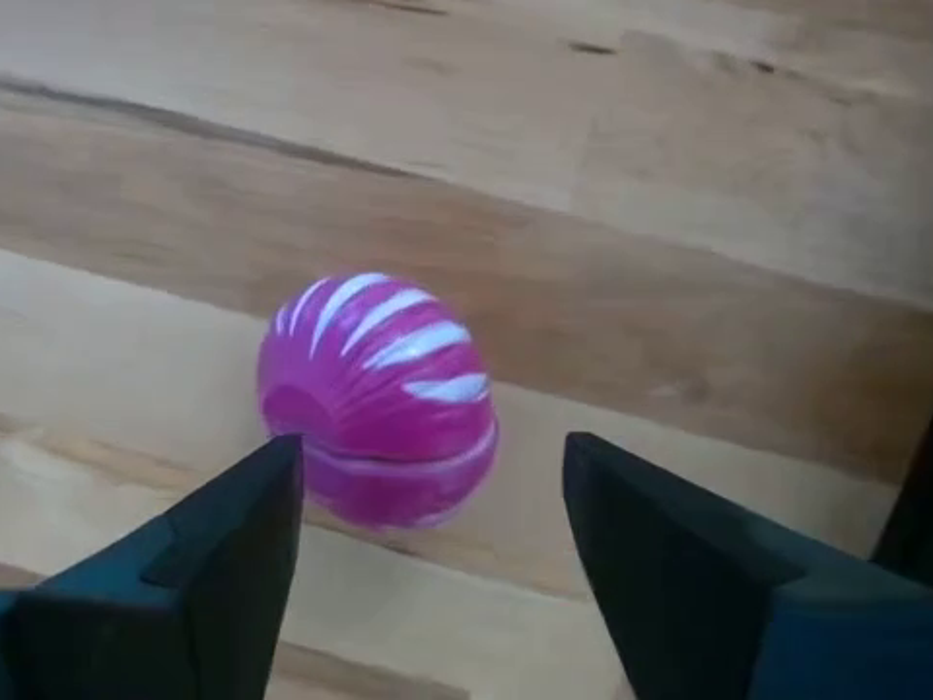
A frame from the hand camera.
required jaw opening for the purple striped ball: 5 cm
